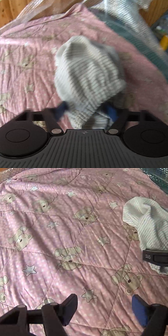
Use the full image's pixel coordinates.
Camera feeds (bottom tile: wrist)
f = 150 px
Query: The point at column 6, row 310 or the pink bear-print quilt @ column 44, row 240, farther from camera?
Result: From the camera's viewpoint, the farther of the point at column 6, row 310 and the pink bear-print quilt @ column 44, row 240 is the pink bear-print quilt @ column 44, row 240.
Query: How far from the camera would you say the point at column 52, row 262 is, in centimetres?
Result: Along the camera's viewing axis, the point at column 52, row 262 is 30.1 centimetres out.
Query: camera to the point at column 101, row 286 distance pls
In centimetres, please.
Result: Measured from the camera, the point at column 101, row 286 is 27.6 centimetres away.
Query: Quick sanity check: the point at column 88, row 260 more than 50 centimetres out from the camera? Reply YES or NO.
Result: NO
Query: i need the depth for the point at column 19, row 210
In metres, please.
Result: The z-distance from the camera to the point at column 19, row 210 is 0.377 metres.
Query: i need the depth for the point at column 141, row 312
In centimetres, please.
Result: Measured from the camera, the point at column 141, row 312 is 9.8 centimetres away.
